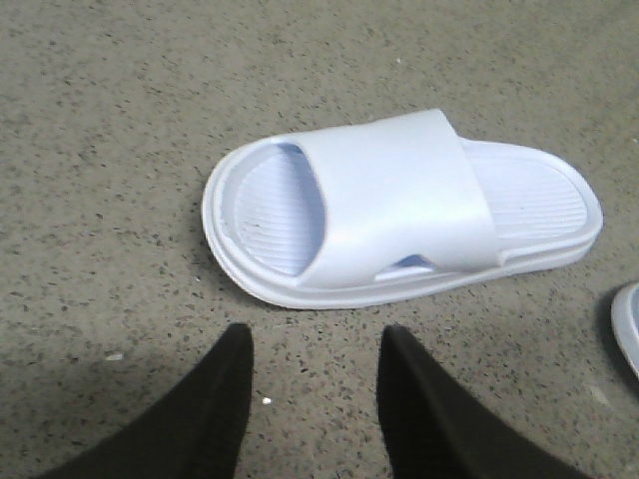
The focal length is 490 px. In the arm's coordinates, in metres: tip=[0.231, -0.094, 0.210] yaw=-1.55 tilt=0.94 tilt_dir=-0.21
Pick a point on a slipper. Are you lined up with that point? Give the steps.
Slipper: pixel (389, 210)
Where the gripper would land, going straight down: (236, 425)
Offset right in the picture ~ 0.050 m
Offset up in the picture ~ 0.084 m
Picture right, in the arm's axes = (cos(yaw), sin(yaw)) = (cos(-1.55), sin(-1.55)) = (0.021, -1.000)
Picture up, in the arm's axes = (-sin(yaw), cos(yaw)) = (1.000, 0.021)
Move = offset right * picture right + offset up * picture up = 0.050 * (0.021, -1.000) + 0.084 * (1.000, 0.021) = (0.085, -0.048) m
Goal = tip + move = (0.231, -0.094) + (0.085, -0.048) = (0.316, -0.142) m
Length of the move = sqrt(0.085**2 + (-0.048)**2) = 0.098 m
Lined up (within 0.02 m)? 0.098 >= 0.02, so no
